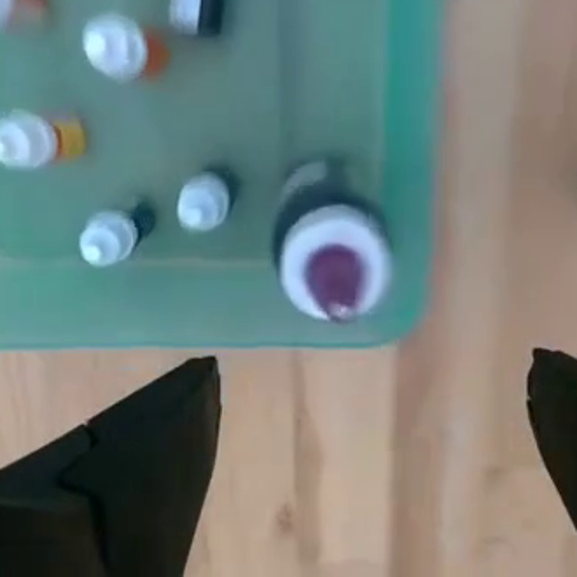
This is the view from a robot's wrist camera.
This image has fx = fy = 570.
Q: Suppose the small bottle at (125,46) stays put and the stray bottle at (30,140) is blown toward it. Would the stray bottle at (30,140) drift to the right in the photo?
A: Yes
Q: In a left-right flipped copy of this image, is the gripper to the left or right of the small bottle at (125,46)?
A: Left
